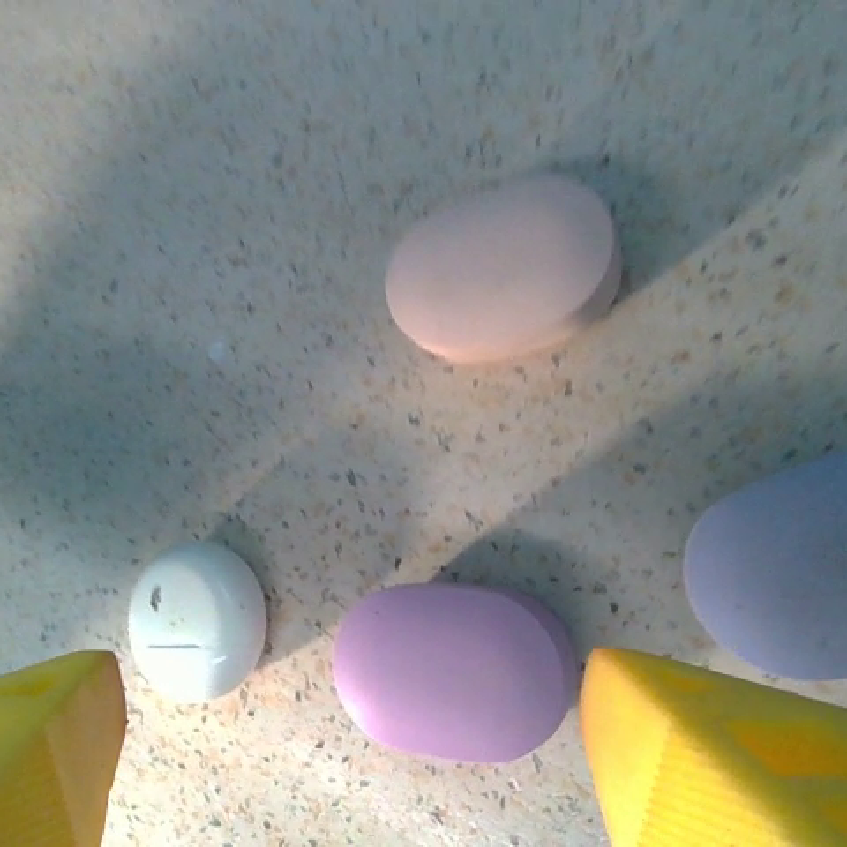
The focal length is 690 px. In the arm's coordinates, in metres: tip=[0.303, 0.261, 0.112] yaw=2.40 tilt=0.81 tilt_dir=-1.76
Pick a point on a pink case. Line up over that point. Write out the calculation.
Pink case: at (502, 267)
Spot straight below the gripper: (508, 639)
Gap right in the picture: about 0.004 m
Gap up in the picture: about 0.089 m
Picture right, in the arm's axes = (cos(yaw), sin(yaw)) = (cos(2.40), sin(2.40)) = (-0.737, 0.675)
Picture up, in the arm's axes = (-sin(yaw), cos(yaw)) = (-0.675, -0.737)
Move = gap right * picture right + gap up * picture up = 0.004 * (-0.737, 0.675) + 0.089 * (-0.675, -0.737) = (-0.063, -0.063) m
New position = tip + move = (0.303, 0.261) + (-0.063, -0.063) = (0.240, 0.198) m
Distance to move = sqrt((-0.063)^2 + (-0.063)^2) = 0.089 m
Already lined up (within 0.02 m)? 0.089 >= 0.02, so no
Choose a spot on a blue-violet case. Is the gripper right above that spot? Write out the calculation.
Blue-violet case: at (807, 560)
Spot straight below the gripper: (508, 639)
Gap right in the picture: about 0.059 m
Gap up in the picture: about 0.017 m
Picture right, in the arm's axes = (cos(yaw), sin(yaw)) = (cos(2.40), sin(2.40)) = (-0.737, 0.675)
Picture up, in the arm's axes = (-sin(yaw), cos(yaw)) = (-0.675, -0.737)
Move = gap right * picture right + gap up * picture up = 0.059 * (-0.737, 0.675) + 0.017 * (-0.675, -0.737) = (-0.055, 0.027) m
New position = tip + move = (0.303, 0.261) + (-0.055, 0.027) = (0.248, 0.288) m
Distance to move = sqrt((-0.055)^2 + 0.027^2) = 0.061 m
Lined up (within 0.02 m)? 0.061 >= 0.02, so no
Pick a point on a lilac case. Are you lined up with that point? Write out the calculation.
Lilac case: at (456, 671)
Spot straight below the gripper: (508, 639)
Gap right in the picture: about -0.012 m
Gap up in the picture: about -0.007 m
Picture right, in the arm's axes = (cos(yaw), sin(yaw)) = (cos(2.40), sin(2.40)) = (-0.737, 0.675)
Picture up, in the arm's axes = (-sin(yaw), cos(yaw)) = (-0.675, -0.737)
Move = gap right * picture right + gap up * picture up = -0.012 * (-0.737, 0.675) + (-0.007) * (-0.675, -0.737) = (0.014, -0.003) m
New position = tip + move = (0.303, 0.261) + (0.014, -0.003) = (0.317, 0.258) m
Distance to move = sqrt(0.014^2 + (-0.003)^2) = 0.014 m
Lined up (within 0.02 m)? 0.014 < 0.02, so yes
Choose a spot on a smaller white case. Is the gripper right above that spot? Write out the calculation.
Smaller white case: at (198, 620)
Spot straight below the gripper: (508, 639)
Gap right in the picture: about -0.095 m
Gap up in the picture: about 0.002 m
Picture right, in the arm's axes = (cos(yaw), sin(yaw)) = (cos(2.40), sin(2.40)) = (-0.737, 0.675)
Picture up, in the arm's axes = (-sin(yaw), cos(yaw)) = (-0.675, -0.737)
Move = gap right * picture right + gap up * picture up = -0.095 * (-0.737, 0.675) + 0.002 * (-0.675, -0.737) = (0.069, -0.066) m
New position = tip + move = (0.303, 0.261) + (0.069, -0.066) = (0.372, 0.195) m
Distance to move = sqrt(0.069^2 + (-0.066)^2) = 0.095 m
Lined up (within 0.02 m)? 0.095 >= 0.02, so no
